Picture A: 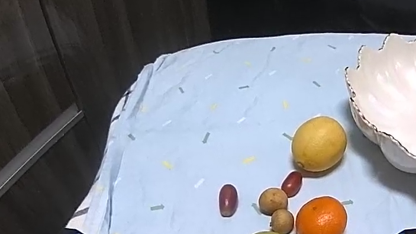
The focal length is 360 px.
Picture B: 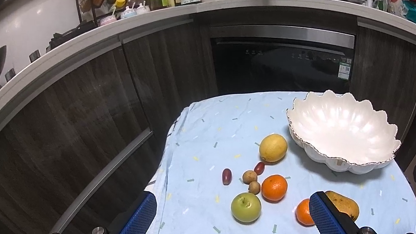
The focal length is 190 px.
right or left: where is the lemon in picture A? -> right
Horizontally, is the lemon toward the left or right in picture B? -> right
